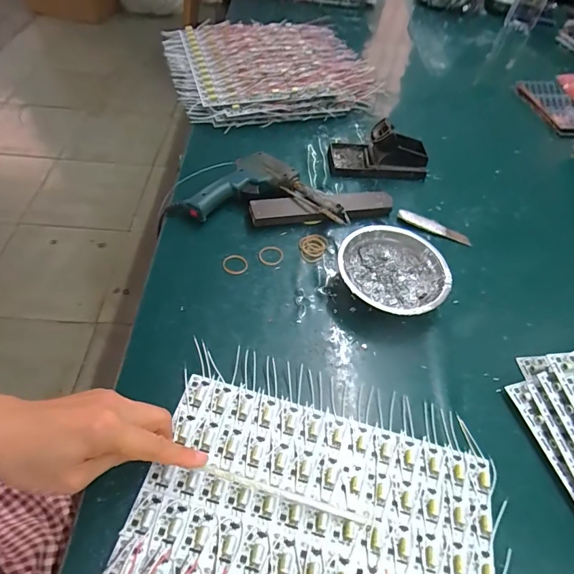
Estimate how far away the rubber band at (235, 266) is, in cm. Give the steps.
Edge pixels: (222, 265), (248, 265)
Actual size across the line of sight ≈ 3.2 cm
Size in the image = 248 - 222 = 26 px
Focal length ≈ 390 px
Distance from the camera = focal length · actual size / size in the image = 390 · 3.2 / 26 = 48.0 cm
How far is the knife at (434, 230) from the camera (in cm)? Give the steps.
Edge pixels: (397, 213), (469, 240)
Actual size across the line of sight ≈ 10.8 cm
Size in the image = √((469 - 397)² + (240 - 213)²) = 77 px
Distance from the camera = focal length · actual size / size in the image = 390 · 10.8 / 77 = 54.7 cm
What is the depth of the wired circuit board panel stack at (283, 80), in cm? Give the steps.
Edge pixels: (173, 85), (374, 71)
Actual size across the line of sight ≈ 37.7 cm
Size in the image = √((374 - 173)² + (85 - 71)²) = 201 px
Distance from the camera = focal length · actual size / size in the image = 390 · 37.7 / 201 = 73.1 cm
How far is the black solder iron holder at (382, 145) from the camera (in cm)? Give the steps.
Edge pixels: (328, 150), (427, 154)
Actual size across the line of sight ≈ 15.4 cm
Size in the image = √((427 - 328)² + (154 - 150)²) = 99 px
Distance from the camera = focal length · actual size / size in the image = 390 · 15.4 / 99 = 60.7 cm
